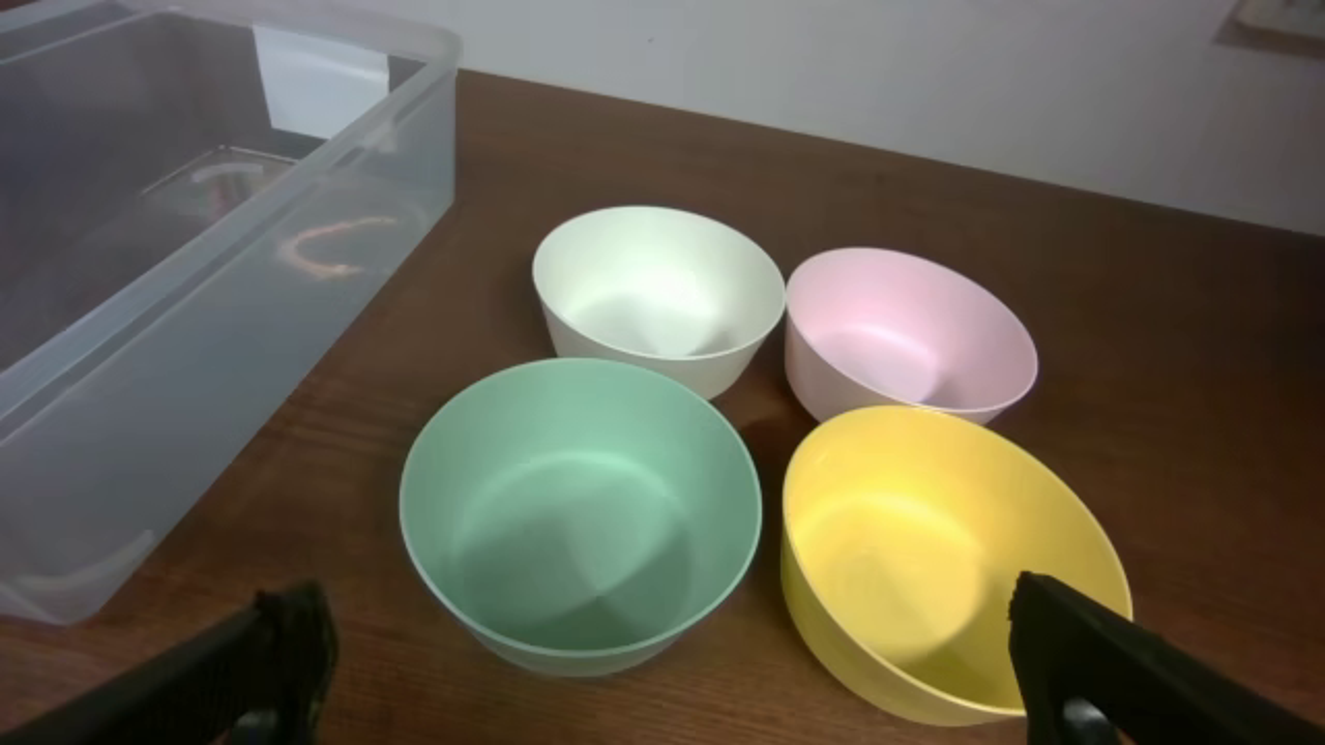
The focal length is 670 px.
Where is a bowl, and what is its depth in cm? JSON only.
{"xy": [582, 485], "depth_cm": 27.6}
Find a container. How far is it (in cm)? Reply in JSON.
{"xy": [659, 286], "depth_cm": 37.4}
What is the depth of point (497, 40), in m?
0.573
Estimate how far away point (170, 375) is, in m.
0.214
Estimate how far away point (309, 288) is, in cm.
28.2
